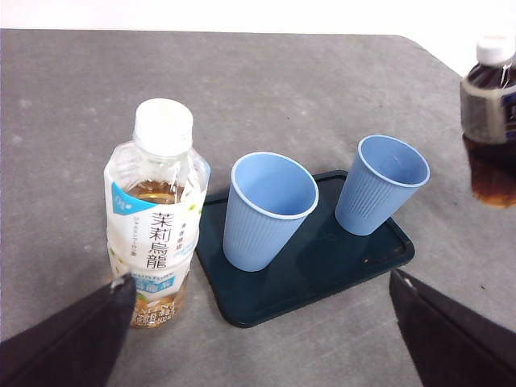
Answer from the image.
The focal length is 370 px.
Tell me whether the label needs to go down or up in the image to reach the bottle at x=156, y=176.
down
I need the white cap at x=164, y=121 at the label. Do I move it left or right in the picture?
right
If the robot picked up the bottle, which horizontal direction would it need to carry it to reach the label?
right
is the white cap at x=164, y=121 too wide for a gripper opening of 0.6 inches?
yes
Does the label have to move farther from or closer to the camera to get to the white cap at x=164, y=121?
closer
